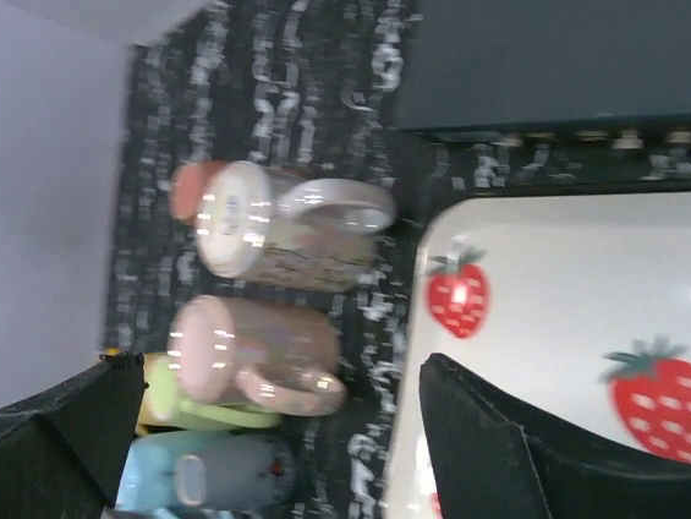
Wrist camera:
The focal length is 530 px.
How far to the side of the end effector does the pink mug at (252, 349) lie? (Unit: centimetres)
2.9 centimetres left or so.
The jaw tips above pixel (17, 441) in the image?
Yes.
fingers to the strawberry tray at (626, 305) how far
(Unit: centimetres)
I'd put it at 23.2 centimetres.
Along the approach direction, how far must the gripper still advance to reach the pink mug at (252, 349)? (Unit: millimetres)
Estimated 142 millimetres.
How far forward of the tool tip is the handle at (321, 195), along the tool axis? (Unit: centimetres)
19.5 centimetres more.
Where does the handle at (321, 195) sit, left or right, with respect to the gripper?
Right.
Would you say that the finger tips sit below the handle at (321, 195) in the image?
Yes.
